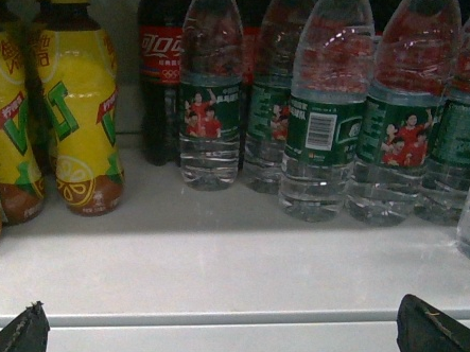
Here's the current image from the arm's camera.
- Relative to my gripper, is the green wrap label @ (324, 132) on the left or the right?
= right
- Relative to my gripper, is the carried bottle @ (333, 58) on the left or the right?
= right
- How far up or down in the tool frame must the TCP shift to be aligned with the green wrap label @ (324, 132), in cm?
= 4.3 down
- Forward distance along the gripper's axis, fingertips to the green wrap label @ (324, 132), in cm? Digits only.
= 27.9
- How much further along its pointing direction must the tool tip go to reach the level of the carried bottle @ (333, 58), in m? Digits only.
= 0.286
